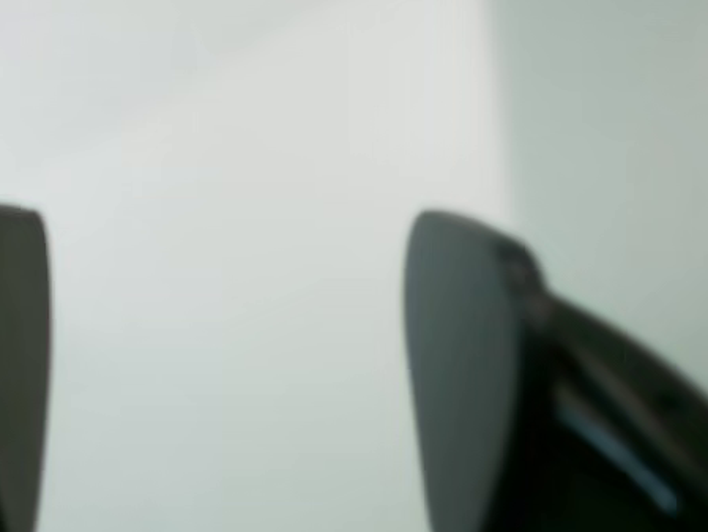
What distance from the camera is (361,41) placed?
9.83 inches

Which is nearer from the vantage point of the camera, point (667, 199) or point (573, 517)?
point (573, 517)

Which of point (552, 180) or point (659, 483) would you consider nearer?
point (659, 483)

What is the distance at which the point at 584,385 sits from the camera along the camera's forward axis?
84mm

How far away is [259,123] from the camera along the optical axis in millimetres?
238

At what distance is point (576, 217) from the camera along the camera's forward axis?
0.24m

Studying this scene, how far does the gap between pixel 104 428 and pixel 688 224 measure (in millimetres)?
160

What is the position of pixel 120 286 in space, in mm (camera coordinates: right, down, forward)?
(-61, 5, 218)

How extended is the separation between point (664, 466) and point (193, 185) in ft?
0.57

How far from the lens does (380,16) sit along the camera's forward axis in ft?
0.83

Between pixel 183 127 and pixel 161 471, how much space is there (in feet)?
0.30

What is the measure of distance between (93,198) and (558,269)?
12.3 centimetres

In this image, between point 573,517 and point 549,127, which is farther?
point 549,127

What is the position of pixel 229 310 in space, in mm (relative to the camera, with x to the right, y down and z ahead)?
(-32, 11, 219)

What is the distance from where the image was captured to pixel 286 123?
0.24m

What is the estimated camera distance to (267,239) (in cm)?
22.7

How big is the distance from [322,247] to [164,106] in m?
0.06

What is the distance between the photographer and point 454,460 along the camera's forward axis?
9.9cm

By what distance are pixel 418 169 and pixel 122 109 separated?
8.2cm

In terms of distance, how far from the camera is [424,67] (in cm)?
25.0

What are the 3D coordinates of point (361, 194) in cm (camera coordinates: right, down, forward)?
(0.1, -1.8, 23.4)
